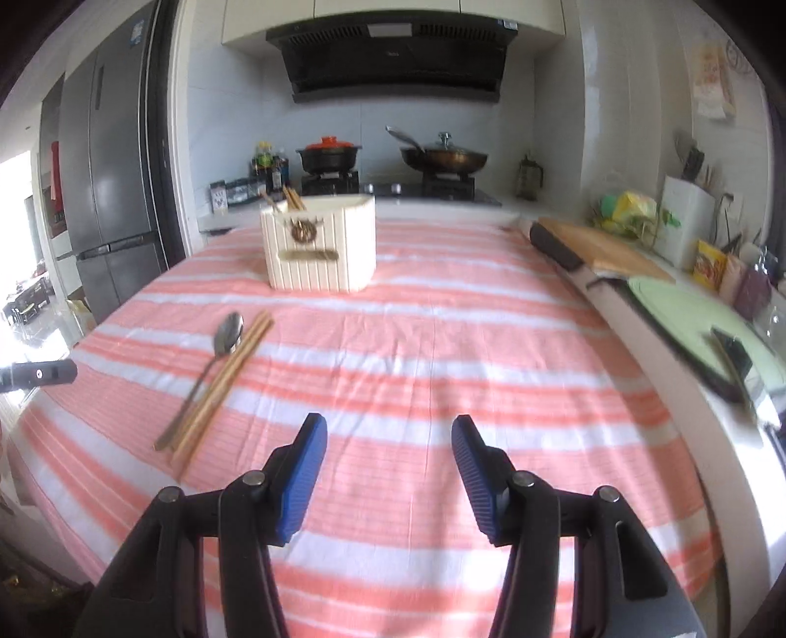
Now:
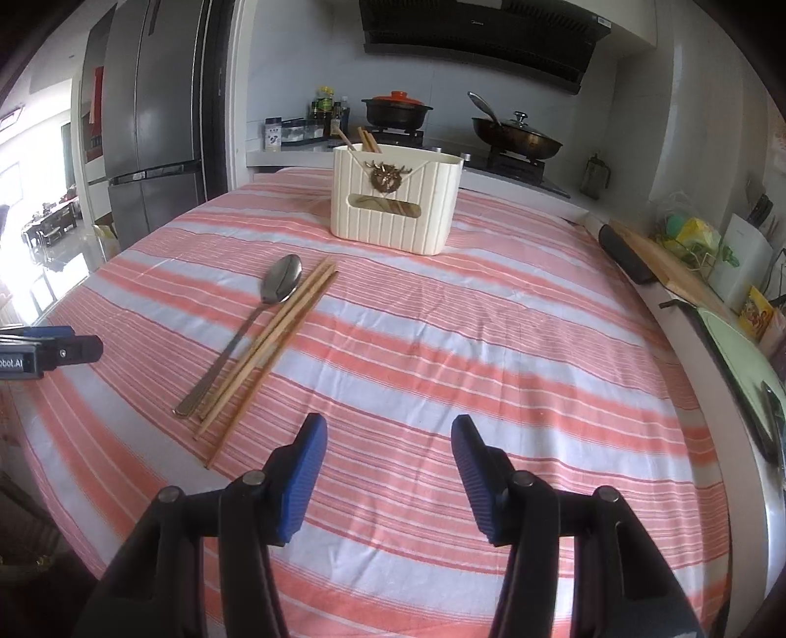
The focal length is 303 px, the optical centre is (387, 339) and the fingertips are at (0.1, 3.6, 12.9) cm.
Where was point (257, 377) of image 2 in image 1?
[213, 412]
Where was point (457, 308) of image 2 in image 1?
[375, 334]
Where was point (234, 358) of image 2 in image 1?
[196, 401]
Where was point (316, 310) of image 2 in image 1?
[256, 355]
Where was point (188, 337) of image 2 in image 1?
[160, 391]
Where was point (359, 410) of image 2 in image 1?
[289, 426]
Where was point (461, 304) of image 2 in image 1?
[379, 329]
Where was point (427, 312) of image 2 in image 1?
[347, 342]
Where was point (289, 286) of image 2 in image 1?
[235, 339]
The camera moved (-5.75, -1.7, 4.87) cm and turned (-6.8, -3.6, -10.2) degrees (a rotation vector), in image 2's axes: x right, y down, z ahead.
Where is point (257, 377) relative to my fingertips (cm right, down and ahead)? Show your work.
Same point in image 1: (213, 412)
Lens distortion: too large to triangulate
Depth by eye ≈ 20.6 cm
Right of the camera ≈ -9.5 cm
Down from the camera ≈ 2.8 cm
Offset = (right, down, depth) − fingertips = (-9.5, 2.8, 20.6) − (0.1, 3.6, 12.9) = (-9.6, -0.8, 7.7) cm
Between the fingers? no
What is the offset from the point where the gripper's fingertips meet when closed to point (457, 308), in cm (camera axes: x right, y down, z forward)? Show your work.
Same point in image 1: (375, 334)
Lens distortion: small
Corrected for the turn = (375, 334) rotated by (6.8, 3.6, 10.2) degrees = (398, 298)
Shift in x = 398 − 457 = -59 px
Pixels from centre = 398 − 387 = 11 px
Depth = (focal length × move right − pixels from centre × move ahead) / shift = (303 × (-5.75) − 11 × 4.87) / (-59) = (-1742.25 − 53.57) / (-59) = -1795.82 / (-59) = 30.4 cm
Right of the camera = (x − centre x) × depth / focal length = (457 − 387) × 30.4 / 303 = 7.0 cm
Down from the camera = (y − centre y) × depth / focal length = (308 − 339) × 30.4 / 303 = -3.1 cm
Offset = (right, down, depth) − fingertips = (7.0, -3.1, 30.4) − (0.1, 3.6, 12.9) = (6.9, -6.7, 17.5) cm
Between the fingers? no
